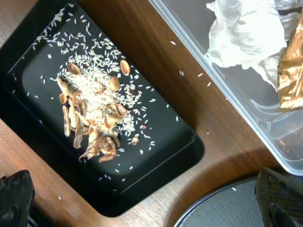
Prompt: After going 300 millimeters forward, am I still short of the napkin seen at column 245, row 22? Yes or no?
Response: No

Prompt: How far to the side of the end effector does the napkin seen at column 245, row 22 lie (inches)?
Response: Best guess: 3.9 inches to the right.

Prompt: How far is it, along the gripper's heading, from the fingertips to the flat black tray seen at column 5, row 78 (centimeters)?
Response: About 24.2 centimeters, forward only.

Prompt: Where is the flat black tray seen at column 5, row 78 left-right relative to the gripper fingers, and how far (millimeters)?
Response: Maybe 207 millimeters to the left.

